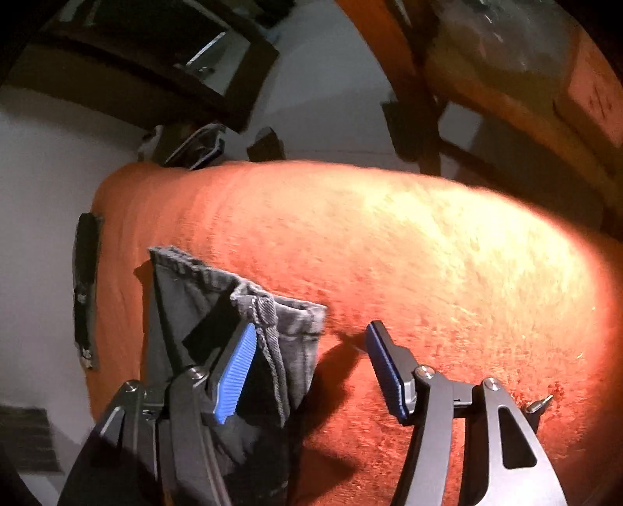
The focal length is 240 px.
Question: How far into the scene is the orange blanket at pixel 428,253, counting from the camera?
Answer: 12.4 cm

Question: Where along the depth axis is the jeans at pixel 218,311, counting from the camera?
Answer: 18.2 cm

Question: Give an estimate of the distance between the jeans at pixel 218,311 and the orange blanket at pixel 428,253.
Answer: 15.9 cm

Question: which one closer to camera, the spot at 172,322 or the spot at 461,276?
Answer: the spot at 461,276

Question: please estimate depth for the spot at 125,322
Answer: 34.7 cm

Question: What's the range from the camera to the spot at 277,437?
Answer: 15.0 cm

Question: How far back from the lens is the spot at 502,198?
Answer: 12.0 cm

